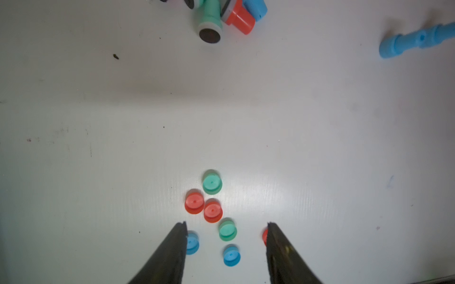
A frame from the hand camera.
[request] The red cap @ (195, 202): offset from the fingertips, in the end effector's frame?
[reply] Move the gripper 43 millimeters to the left, 78 millimeters down and 94 millimeters forward.
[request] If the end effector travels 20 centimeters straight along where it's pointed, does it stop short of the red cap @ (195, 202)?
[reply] Nope
